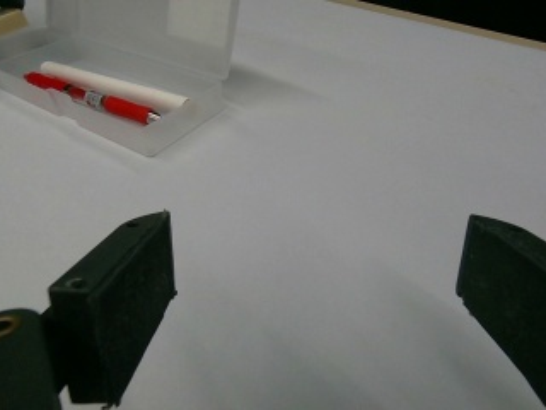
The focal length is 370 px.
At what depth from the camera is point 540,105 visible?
0.842 feet

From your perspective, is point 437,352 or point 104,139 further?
point 104,139

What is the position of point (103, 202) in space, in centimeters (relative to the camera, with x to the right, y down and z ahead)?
(-8.7, -0.1, 19.2)

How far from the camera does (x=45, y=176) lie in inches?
8.21

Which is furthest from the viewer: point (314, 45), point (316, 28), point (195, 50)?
point (316, 28)

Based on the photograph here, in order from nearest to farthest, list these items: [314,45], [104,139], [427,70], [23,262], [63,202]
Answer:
[23,262]
[63,202]
[104,139]
[427,70]
[314,45]

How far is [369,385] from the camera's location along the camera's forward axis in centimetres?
12.5

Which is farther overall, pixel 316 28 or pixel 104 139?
pixel 316 28

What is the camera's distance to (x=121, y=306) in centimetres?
7.0

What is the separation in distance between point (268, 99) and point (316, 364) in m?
0.188

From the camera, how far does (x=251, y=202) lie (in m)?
0.190

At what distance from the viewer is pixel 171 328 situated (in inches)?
5.59

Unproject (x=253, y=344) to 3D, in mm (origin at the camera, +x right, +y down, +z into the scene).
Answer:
(-7, 51, 137)

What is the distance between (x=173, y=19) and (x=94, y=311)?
0.253 m

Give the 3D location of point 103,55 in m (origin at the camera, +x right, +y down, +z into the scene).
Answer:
(-0.147, -0.130, 0.322)

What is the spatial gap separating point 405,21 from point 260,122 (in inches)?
9.26

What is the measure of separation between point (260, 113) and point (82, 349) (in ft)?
0.679

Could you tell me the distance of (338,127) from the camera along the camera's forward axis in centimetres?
23.8

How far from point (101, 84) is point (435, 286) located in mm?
254

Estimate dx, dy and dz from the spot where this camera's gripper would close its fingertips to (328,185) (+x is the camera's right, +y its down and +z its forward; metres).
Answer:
(0.019, -0.017, 0.086)

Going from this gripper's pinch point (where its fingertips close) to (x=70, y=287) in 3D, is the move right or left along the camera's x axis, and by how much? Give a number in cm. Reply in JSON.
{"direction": "left", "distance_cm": 4.5}

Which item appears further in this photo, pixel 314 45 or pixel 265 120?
pixel 314 45

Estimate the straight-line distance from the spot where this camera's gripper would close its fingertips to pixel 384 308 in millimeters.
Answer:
59

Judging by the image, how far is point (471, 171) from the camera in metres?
0.205

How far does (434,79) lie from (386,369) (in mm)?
235

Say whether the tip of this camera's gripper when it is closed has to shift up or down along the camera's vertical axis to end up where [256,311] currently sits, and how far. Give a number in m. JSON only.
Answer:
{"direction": "down", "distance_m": 0.036}

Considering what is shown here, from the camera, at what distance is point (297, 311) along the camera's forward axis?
146 millimetres
